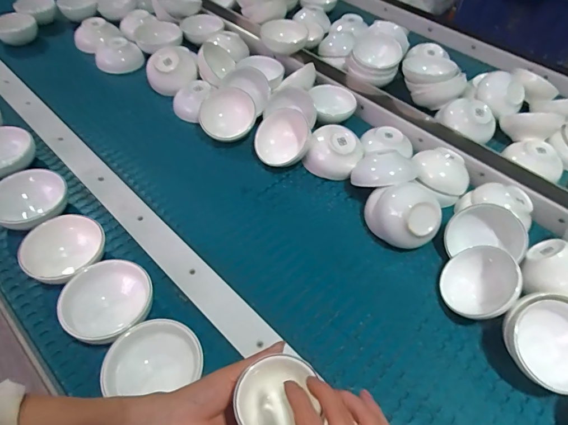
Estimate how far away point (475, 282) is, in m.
0.56
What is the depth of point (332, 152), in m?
0.73
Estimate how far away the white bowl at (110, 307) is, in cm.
55.7
